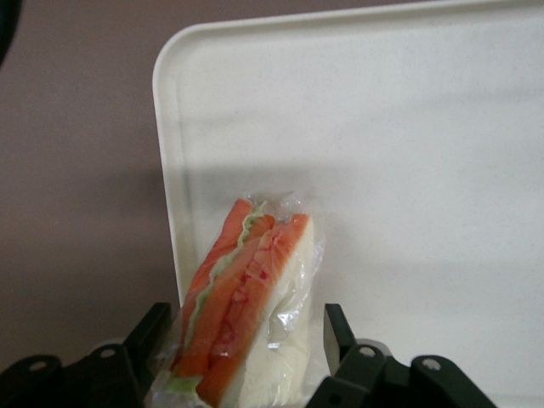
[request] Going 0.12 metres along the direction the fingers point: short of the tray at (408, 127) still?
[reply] No
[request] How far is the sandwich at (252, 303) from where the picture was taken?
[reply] Roughly 0.155 metres.
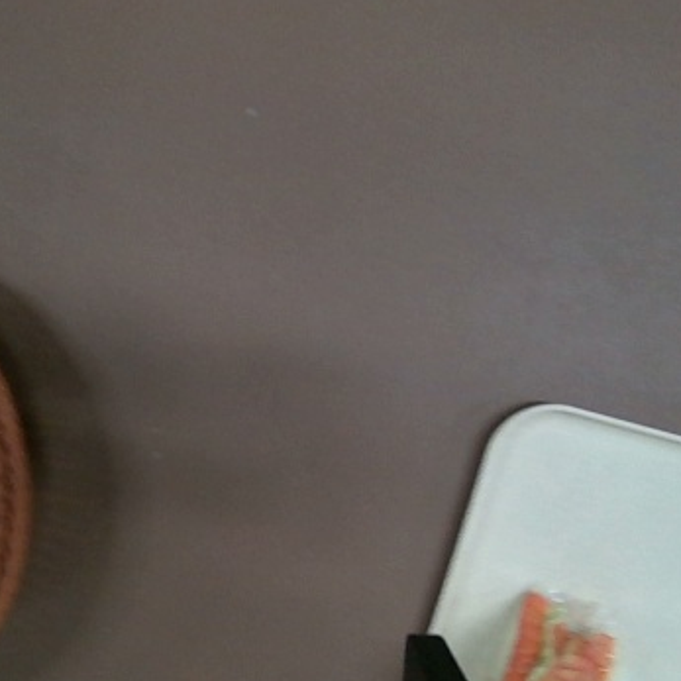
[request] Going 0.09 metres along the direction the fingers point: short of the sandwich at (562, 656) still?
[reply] Yes
